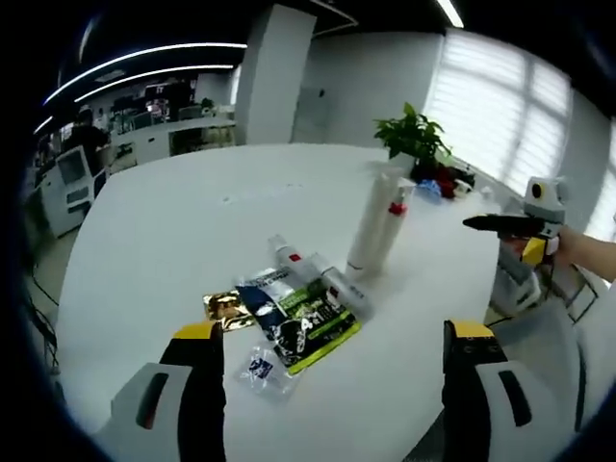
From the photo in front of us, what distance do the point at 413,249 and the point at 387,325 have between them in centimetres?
22.9

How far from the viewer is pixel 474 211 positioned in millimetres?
854

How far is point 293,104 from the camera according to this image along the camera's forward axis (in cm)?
245.2

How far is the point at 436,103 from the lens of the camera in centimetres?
169.4

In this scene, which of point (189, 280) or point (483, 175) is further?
point (483, 175)

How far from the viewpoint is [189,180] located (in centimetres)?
52.0

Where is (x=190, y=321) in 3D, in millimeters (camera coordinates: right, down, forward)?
(-179, 111, 204)

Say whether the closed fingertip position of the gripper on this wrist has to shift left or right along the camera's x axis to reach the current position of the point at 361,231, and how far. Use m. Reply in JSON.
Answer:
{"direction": "right", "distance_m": 0.049}

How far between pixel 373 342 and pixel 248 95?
112.17 inches

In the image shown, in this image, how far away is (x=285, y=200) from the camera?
507mm

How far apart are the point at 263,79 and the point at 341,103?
118.0 centimetres

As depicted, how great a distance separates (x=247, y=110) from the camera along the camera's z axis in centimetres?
211.3

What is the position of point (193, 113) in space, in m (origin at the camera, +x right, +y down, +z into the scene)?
(-2.191, -2.027, 2.332)

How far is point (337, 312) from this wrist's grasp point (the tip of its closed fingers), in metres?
0.16

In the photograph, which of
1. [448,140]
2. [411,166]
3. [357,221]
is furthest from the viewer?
[448,140]

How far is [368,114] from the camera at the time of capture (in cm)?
232.8

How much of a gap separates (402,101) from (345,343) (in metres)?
2.63

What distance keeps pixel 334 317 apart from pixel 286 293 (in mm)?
76

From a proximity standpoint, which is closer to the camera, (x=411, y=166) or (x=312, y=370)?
(x=312, y=370)

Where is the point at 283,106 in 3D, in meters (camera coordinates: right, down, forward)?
(-0.618, -1.821, 2.375)

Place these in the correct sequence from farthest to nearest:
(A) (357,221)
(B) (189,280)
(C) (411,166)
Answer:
1. (C) (411,166)
2. (A) (357,221)
3. (B) (189,280)

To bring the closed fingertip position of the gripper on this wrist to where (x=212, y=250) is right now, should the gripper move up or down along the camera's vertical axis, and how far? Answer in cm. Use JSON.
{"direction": "up", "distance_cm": 2.6}

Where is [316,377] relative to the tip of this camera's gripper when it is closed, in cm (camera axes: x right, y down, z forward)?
(-1.1, 11.0, 6.8)

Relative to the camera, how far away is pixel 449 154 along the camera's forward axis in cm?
91.5

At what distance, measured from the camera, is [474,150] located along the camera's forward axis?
63.42 inches

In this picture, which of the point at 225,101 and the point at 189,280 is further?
the point at 225,101

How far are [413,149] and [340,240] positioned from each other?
0.65 m
